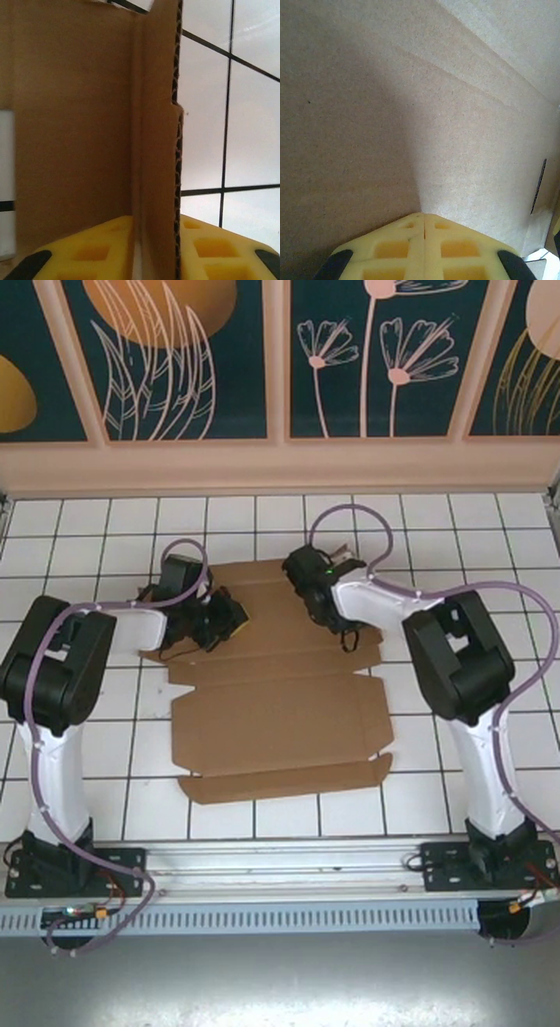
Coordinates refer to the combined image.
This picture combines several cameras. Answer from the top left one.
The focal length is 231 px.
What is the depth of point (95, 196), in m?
0.11
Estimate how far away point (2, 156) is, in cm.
8.7
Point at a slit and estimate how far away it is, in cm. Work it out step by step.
Pixel: (3, 181)
Edge pixels: (3, 109), (5, 259)
Size in the image = sqrt((5 - 3)**2 + (259 - 109)**2) = 150 px
Real size ~ 5.8 cm
Distance from the camera = focal length * real size / size in the image = 231 * 5.8 / 150 = 8.9 cm
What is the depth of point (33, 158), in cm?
9.4
